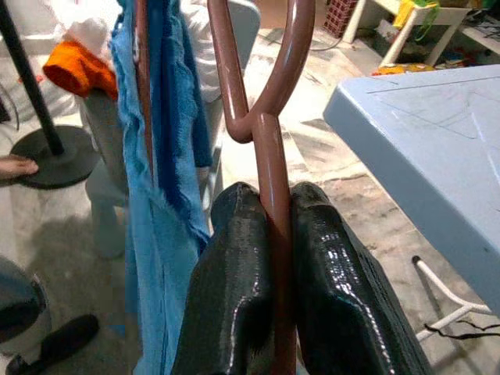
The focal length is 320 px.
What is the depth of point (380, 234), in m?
1.162
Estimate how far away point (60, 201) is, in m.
1.028
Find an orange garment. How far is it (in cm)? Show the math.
Position in the image: (72, 66)
Edges: (71, 91), (97, 58)
Span in the image = sqrt((97 - 71)**2 + (91 - 58)**2) = 42 px
Real span ~ 6.0 cm
Distance from the camera = focal length * real span / span in the image = 320 * 6.0 / 42 = 45.7 cm
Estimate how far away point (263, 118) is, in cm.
8.8
